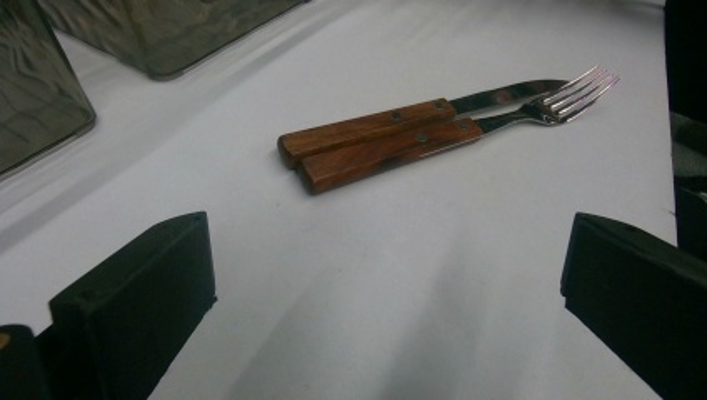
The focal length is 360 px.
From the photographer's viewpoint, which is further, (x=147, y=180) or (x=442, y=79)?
(x=442, y=79)

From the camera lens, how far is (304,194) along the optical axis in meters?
0.160

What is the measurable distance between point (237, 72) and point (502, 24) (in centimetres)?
21.8

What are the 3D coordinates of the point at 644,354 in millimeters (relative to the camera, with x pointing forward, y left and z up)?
(64, -52, -28)

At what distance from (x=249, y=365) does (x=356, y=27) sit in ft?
0.758

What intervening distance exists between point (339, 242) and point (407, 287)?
32 mm

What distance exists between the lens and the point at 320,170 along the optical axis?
156mm

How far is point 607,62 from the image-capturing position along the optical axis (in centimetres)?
27.3

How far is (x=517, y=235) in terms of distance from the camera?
0.161 m

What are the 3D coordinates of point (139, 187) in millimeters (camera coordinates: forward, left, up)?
(152, 90, 5)

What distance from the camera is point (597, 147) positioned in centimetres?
20.7

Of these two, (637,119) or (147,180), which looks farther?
(637,119)

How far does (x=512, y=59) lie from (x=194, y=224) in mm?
258

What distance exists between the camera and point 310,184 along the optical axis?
0.154 meters

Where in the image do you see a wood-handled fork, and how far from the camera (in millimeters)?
(442, 139), 179 millimeters

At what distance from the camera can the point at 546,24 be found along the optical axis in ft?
0.994

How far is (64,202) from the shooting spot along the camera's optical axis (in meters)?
0.143
